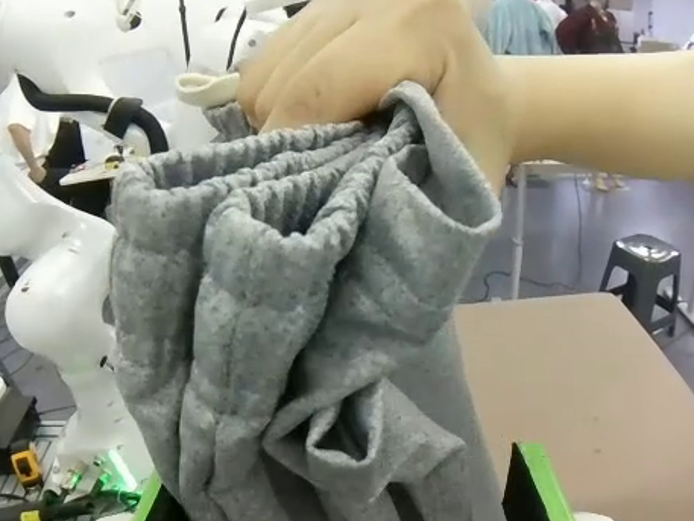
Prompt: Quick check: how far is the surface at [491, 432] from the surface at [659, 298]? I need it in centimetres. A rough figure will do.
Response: Around 201 cm.

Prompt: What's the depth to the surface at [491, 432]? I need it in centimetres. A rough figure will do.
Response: 64 cm or so.

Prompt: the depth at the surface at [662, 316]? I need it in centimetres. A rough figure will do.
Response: About 216 cm.

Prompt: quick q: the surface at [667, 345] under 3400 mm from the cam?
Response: yes

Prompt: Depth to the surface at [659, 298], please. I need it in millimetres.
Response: Close to 2219 mm.

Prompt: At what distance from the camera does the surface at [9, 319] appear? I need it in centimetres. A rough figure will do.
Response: Approximately 59 cm.

